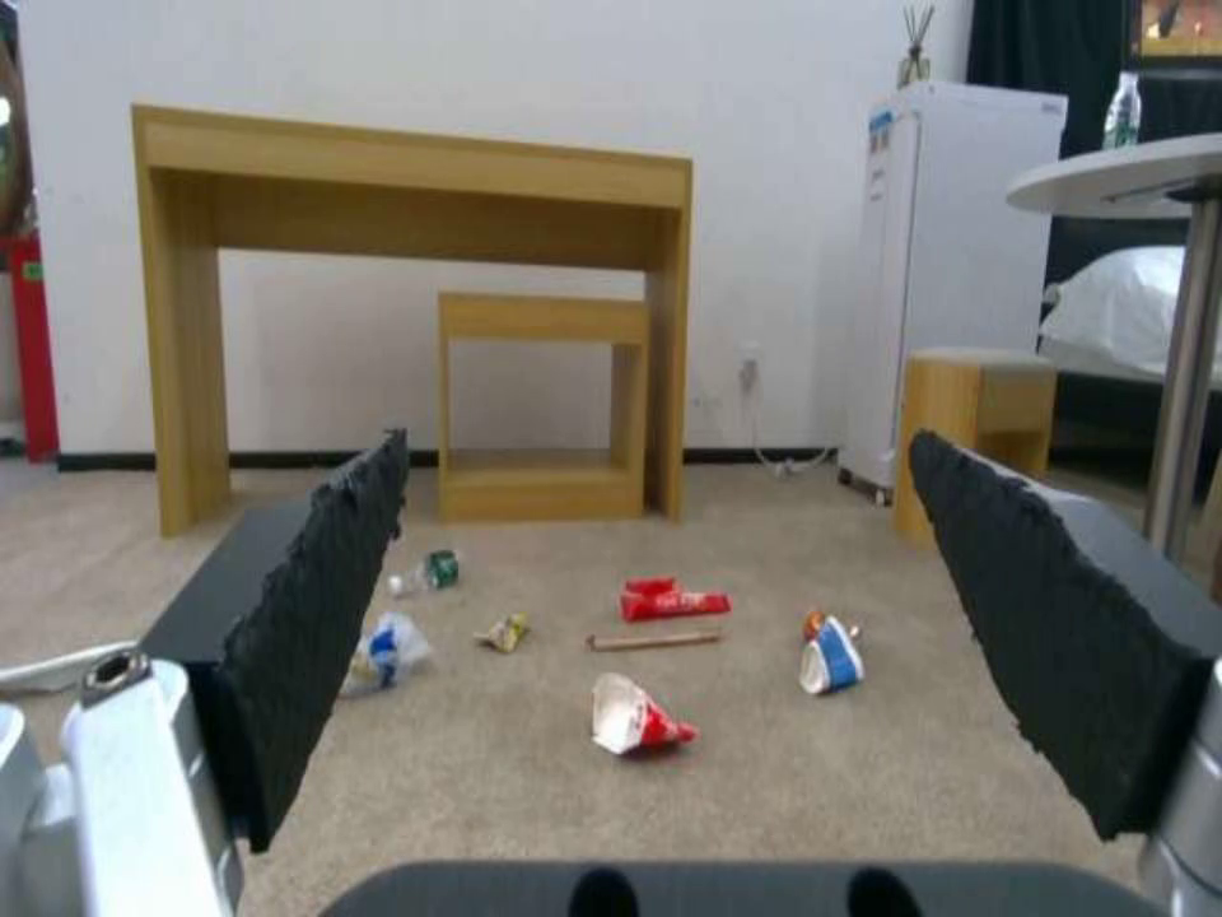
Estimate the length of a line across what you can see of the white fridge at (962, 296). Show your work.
Physical size ~ 60.7 cm
Opposite edges: (856, 284), (1038, 306)
Size in the image = sqrt((1038 - 856)**2 + (306 - 284)**2) = 183 px
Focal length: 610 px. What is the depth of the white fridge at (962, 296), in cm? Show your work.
Distance = focal length * physical size / size in the image = 610 * 60.7 / 183 = 202.3 cm
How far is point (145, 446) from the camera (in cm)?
203.7
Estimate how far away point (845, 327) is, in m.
2.590
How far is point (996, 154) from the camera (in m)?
1.957
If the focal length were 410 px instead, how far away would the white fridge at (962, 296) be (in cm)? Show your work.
Distance = focal length * physical size / size in the image = 410 * 60.7 / 183 = 136.0 cm
